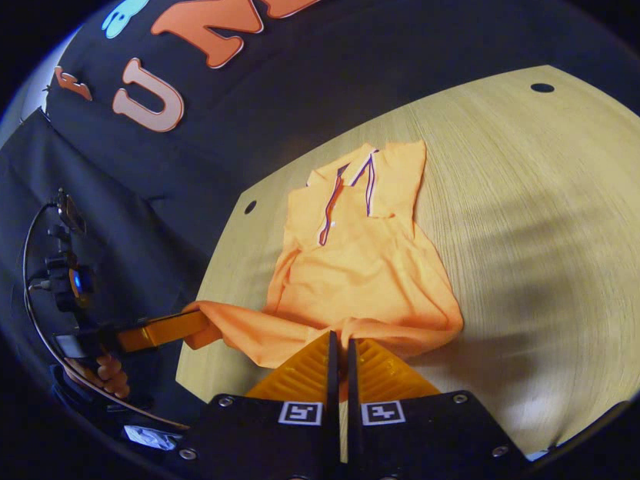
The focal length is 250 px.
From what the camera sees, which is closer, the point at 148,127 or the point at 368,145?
the point at 368,145

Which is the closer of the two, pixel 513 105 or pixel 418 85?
pixel 513 105

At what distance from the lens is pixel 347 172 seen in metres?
0.45

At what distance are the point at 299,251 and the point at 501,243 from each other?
0.955ft

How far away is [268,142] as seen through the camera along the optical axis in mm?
640

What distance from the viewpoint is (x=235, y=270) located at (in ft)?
1.76

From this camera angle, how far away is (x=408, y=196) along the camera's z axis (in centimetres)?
31.3

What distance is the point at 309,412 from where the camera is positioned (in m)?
0.06

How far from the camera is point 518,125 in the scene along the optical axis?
245 millimetres

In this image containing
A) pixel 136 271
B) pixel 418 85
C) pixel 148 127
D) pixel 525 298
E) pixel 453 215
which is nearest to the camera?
pixel 525 298

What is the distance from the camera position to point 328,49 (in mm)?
360

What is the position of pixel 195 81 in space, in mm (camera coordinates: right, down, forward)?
(-316, -434, 428)

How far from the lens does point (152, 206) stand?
827 millimetres

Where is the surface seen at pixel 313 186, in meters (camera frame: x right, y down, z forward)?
(-0.014, -0.124, 0.494)

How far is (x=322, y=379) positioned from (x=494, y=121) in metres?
0.45

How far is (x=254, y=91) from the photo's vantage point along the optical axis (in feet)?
1.55

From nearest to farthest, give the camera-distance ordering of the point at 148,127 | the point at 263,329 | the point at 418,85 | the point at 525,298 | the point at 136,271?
the point at 525,298
the point at 263,329
the point at 418,85
the point at 148,127
the point at 136,271

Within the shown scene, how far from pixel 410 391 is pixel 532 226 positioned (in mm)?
225

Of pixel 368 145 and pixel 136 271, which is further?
pixel 136 271

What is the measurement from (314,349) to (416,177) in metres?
0.30

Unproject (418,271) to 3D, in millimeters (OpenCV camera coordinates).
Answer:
(105, 40, 248)

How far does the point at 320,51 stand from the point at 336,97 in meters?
0.14

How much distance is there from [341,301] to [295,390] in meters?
0.21
